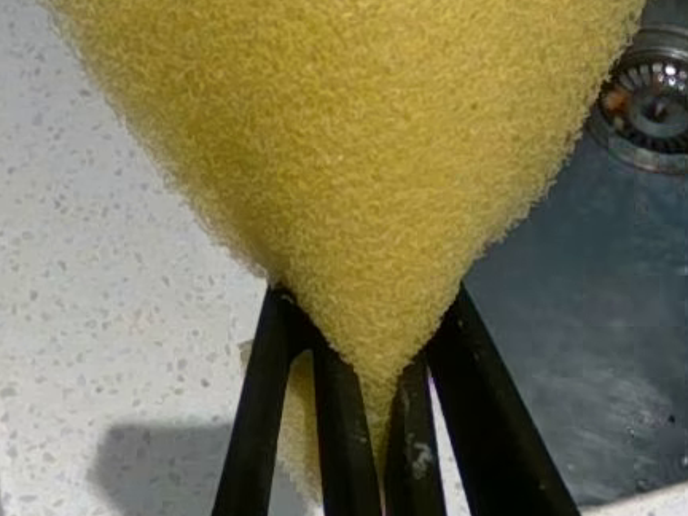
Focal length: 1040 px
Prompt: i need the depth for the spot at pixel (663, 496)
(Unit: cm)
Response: About 33.4 cm.

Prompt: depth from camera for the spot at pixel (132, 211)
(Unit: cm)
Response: About 38.2 cm.

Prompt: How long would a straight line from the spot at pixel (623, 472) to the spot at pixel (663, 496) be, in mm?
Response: About 235 mm.

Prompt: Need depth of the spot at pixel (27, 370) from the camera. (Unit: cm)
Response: About 35.0 cm.

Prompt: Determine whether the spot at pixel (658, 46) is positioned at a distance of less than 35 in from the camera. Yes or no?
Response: Yes.

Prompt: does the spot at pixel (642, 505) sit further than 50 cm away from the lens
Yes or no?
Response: No.

